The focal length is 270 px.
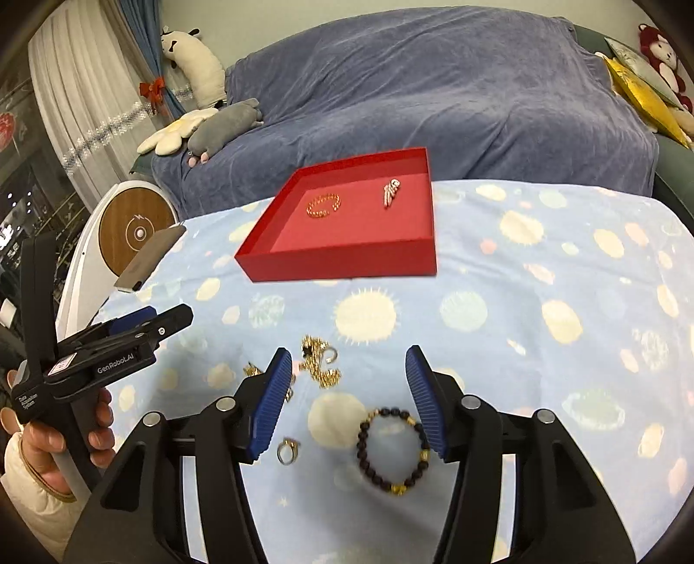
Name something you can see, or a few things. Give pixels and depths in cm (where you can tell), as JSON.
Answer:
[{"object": "brown phone", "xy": [149, 260], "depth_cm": 49.2}, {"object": "dark bead bracelet", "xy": [392, 451]}, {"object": "silver ring", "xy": [288, 451]}, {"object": "red tray", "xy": [342, 262], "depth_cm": 28.2}, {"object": "gold bracelet", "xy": [323, 206]}]

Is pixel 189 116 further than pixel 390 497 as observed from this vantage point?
Yes

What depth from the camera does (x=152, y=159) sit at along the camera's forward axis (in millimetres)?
998

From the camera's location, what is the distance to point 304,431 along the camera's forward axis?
0.197 meters

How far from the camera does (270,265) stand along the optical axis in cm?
31.0

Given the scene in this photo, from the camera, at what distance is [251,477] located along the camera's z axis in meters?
0.173

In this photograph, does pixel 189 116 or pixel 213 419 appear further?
pixel 189 116

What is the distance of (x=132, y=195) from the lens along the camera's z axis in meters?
0.881

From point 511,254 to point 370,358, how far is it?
0.191 metres

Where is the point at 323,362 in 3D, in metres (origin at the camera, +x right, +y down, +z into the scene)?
(-0.022, 0.075, 0.239)

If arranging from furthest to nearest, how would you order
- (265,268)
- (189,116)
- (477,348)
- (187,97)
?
1. (187,97)
2. (189,116)
3. (265,268)
4. (477,348)

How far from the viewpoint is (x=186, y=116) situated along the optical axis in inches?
44.68

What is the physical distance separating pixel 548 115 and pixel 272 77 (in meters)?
1.377

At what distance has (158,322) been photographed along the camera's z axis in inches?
6.04

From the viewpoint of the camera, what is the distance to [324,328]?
0.871ft

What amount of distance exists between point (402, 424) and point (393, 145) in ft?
2.550

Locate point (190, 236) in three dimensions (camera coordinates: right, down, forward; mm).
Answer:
(-353, -102, 523)

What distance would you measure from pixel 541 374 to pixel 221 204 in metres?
1.221
